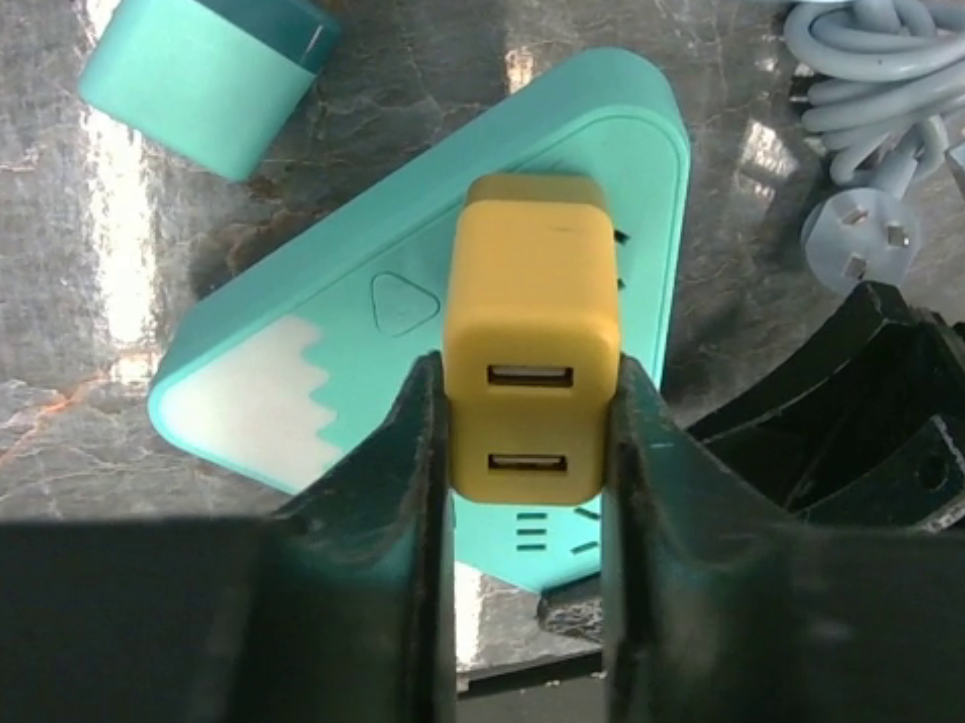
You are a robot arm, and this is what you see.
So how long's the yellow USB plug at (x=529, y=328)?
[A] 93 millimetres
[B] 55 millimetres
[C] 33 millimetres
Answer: [B] 55 millimetres
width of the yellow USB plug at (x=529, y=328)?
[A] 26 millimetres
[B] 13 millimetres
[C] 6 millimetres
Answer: [A] 26 millimetres
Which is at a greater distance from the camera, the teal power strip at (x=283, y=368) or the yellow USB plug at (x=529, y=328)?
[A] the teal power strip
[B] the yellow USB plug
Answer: [A] the teal power strip
